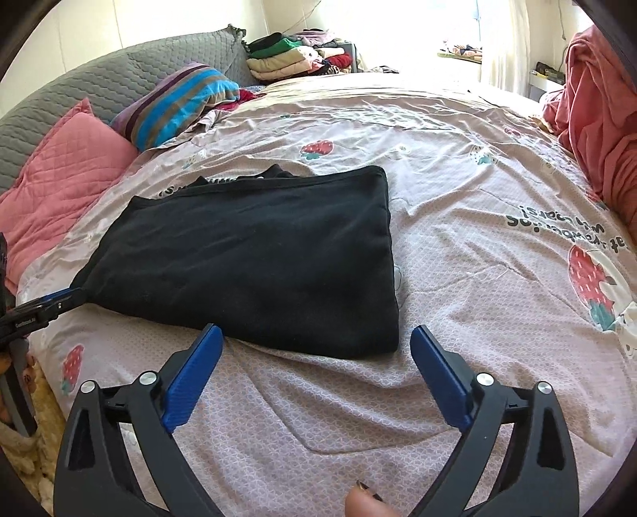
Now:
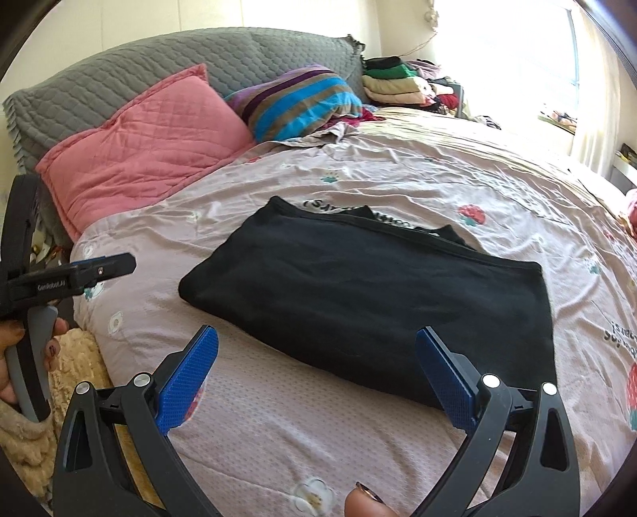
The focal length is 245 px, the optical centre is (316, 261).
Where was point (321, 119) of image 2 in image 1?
[194, 114]
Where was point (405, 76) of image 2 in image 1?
[288, 48]
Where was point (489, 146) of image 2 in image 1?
[371, 88]
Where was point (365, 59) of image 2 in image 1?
[248, 43]
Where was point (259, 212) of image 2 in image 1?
[123, 213]
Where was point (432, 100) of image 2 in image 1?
[320, 63]
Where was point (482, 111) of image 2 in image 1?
[379, 62]
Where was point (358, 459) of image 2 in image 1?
hidden
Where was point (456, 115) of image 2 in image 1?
[350, 72]
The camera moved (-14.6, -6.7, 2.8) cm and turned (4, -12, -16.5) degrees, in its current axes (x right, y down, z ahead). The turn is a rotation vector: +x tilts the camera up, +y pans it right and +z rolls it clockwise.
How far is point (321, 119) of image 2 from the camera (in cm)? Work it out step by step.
In image 1: (194, 114)
Lens distortion: too large to triangulate
Depth by eye ≈ 76.3 cm
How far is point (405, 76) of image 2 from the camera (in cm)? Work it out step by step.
In image 1: (288, 48)
Lens distortion: too large to triangulate
Depth by eye ≈ 133.8 cm
